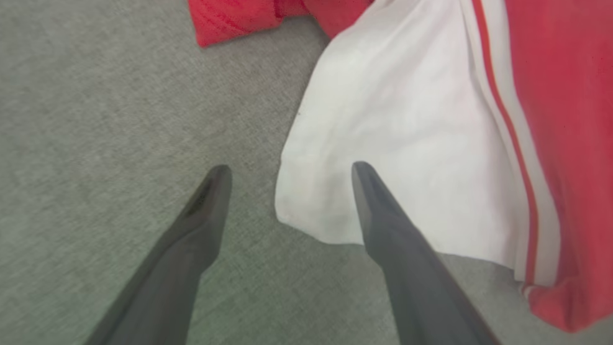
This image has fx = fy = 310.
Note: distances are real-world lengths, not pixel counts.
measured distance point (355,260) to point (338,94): 7.0 cm
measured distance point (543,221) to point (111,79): 18.5 cm
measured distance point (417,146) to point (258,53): 8.3 cm
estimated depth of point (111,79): 12.6 cm
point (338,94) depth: 12.7 cm
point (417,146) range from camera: 13.6 cm
